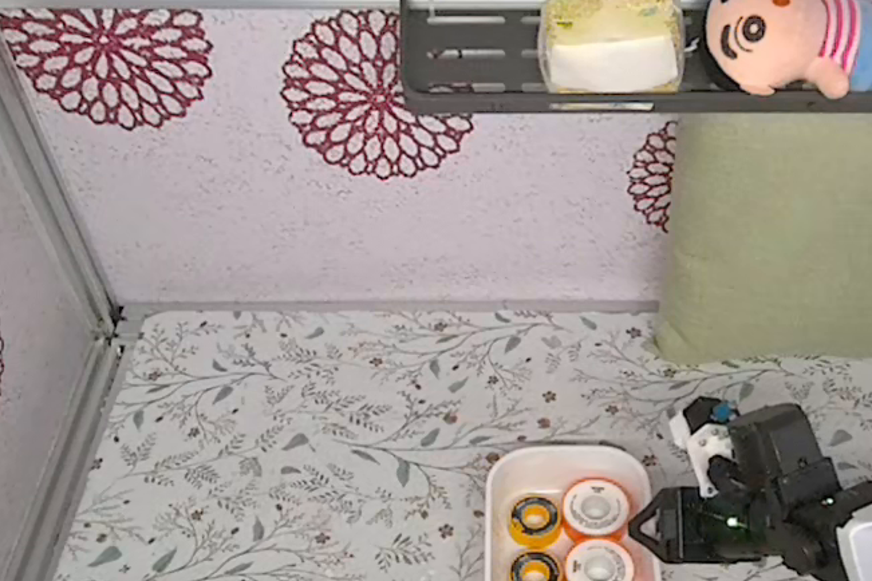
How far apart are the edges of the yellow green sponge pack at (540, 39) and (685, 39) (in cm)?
13.3
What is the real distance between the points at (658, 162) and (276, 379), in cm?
51.0
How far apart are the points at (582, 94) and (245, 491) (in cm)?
54.2
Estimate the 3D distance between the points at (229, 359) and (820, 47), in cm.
73.6
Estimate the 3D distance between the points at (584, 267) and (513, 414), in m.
0.226
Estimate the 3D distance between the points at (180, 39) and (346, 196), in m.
0.243
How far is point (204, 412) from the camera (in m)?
1.141
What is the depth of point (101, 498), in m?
1.069
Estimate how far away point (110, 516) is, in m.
1.054
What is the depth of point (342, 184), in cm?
114.8
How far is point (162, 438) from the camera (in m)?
1.119
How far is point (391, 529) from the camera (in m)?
1.046
